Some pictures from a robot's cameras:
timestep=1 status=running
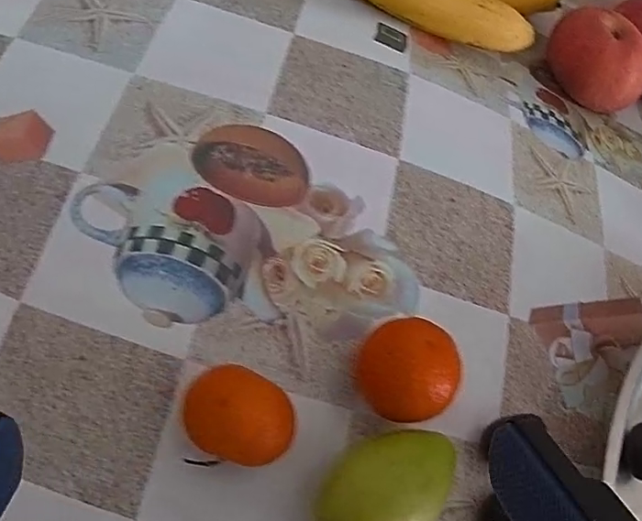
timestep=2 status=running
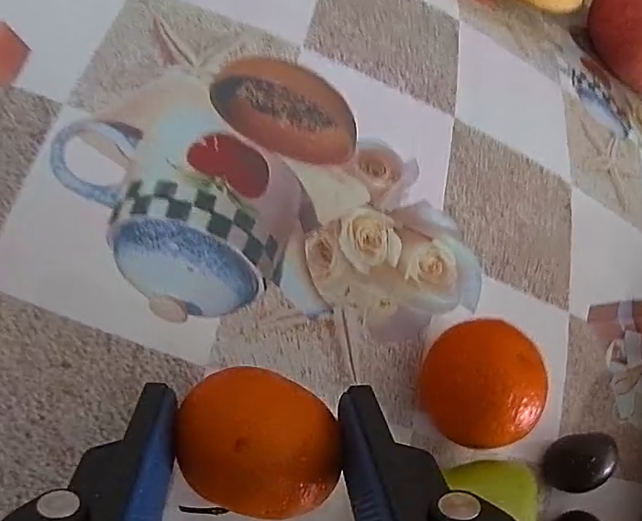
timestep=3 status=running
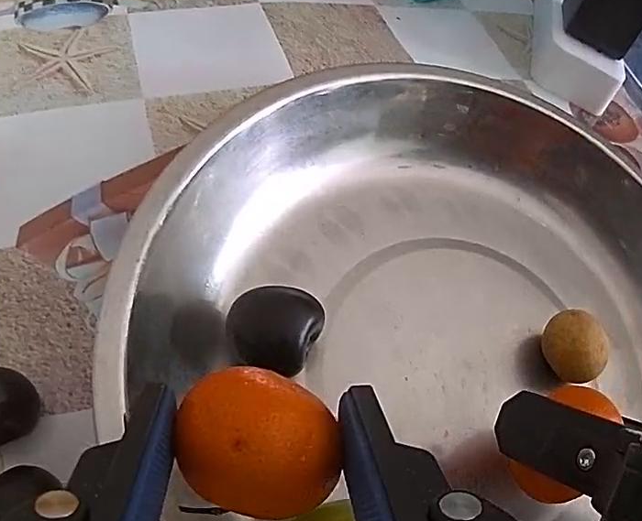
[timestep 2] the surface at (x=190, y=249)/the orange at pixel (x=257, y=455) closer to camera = the orange at pixel (x=257, y=455)
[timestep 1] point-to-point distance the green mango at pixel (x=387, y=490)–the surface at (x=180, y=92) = 7.6 inches
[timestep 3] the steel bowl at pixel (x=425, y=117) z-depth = 8.6 inches
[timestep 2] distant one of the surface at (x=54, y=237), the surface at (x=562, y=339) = the surface at (x=562, y=339)
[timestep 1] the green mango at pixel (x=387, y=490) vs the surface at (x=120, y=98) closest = the green mango at pixel (x=387, y=490)
